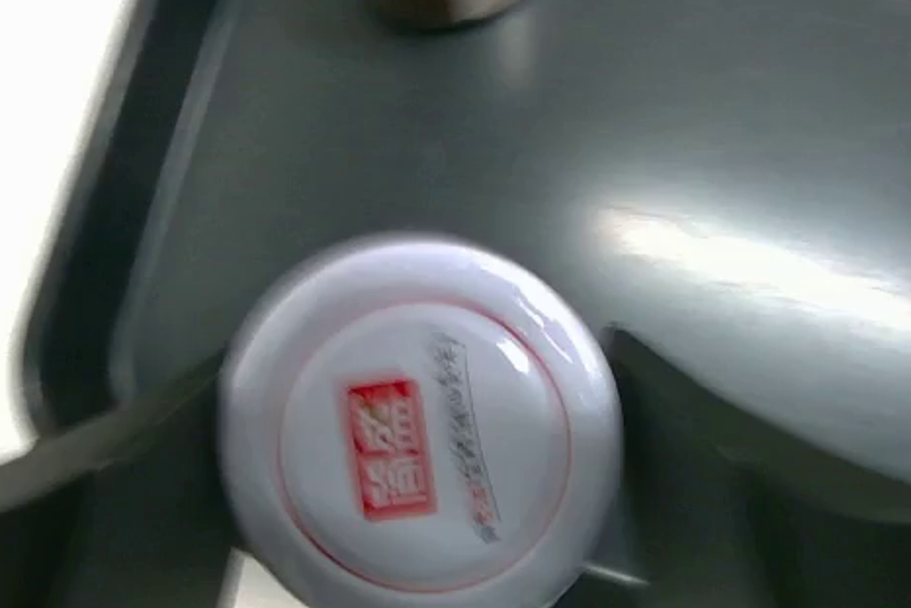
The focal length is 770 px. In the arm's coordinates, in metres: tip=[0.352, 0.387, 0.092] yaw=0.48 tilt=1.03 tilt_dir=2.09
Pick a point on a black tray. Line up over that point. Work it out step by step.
Black tray: at (798, 32)
Going straight down, the gripper lands at: (435, 352)
Error right in the image ≈ 0.097 m
Error up in the image ≈ 0.088 m
Image right, in the arm's axes = (cos(yaw), sin(yaw)) = (cos(0.48), sin(0.48)) = (0.887, 0.462)
Image up, in the arm's axes = (-sin(yaw), cos(yaw)) = (-0.462, 0.887)
Move = error right × image right + error up × image up = 0.097 × (0.887, 0.462) + 0.088 × (-0.462, 0.887) = (0.045, 0.123) m
Goal = tip + move = (0.352, 0.387) + (0.045, 0.123) = (0.397, 0.510) m
Distance to move = √(0.045² + 0.123²) = 0.131 m
Lined up before the move (within 0.02 m)? 0.131 ≥ 0.02, so no
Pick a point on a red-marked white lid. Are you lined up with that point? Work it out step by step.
Red-marked white lid: at (421, 431)
Going straight down, the gripper lands at: (435, 352)
Error right in the image ≈ 0.002 m
Error up in the image ≈ -0.013 m
Image right, in the arm's axes = (cos(yaw), sin(yaw)) = (cos(0.48), sin(0.48)) = (0.887, 0.462)
Image up, in the arm's axes = (-sin(yaw), cos(yaw)) = (-0.462, 0.887)
Move = error right × image right + error up × image up = 0.002 × (0.887, 0.462) + (-0.013) × (-0.462, 0.887) = (0.008, -0.011) m
Goal = tip + move = (0.352, 0.387) + (0.008, -0.011) = (0.360, 0.376) m
Distance to move = √(0.008² + (-0.011)²) = 0.014 m
Lined up (within 0.02 m)? 0.014 < 0.02, so yes
